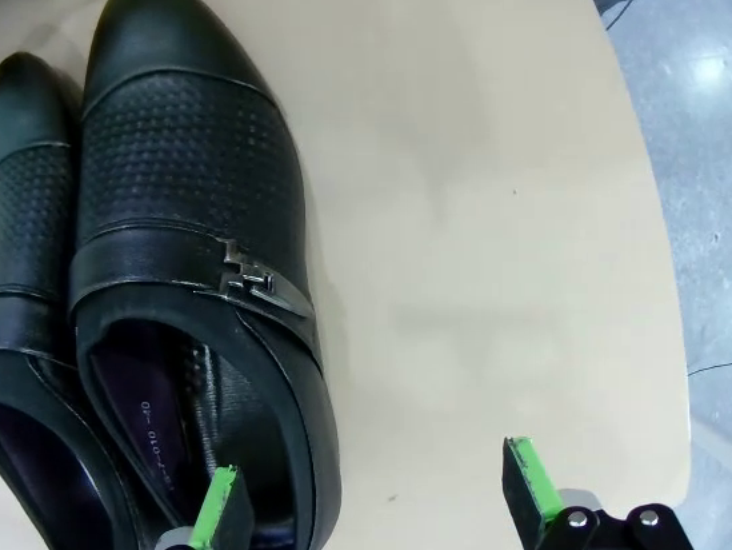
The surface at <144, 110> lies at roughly 171 millimeters from the camera.
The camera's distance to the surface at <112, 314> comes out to 146 millimeters.
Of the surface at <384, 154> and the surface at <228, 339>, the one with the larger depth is the surface at <384, 154>.
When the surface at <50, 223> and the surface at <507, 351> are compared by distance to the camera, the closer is the surface at <50, 223>.
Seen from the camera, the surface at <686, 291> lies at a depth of 1007 millimeters.
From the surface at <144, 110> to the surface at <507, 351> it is 187 millimeters.
